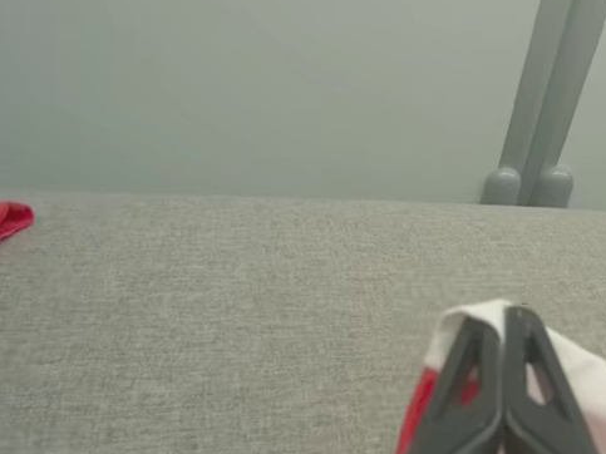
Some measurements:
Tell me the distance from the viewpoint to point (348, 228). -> approx. 292 millimeters
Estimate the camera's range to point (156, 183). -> approx. 620 millimeters
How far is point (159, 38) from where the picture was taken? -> approx. 550 millimeters
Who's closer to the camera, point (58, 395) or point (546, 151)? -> point (58, 395)
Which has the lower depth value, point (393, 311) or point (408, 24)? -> point (393, 311)
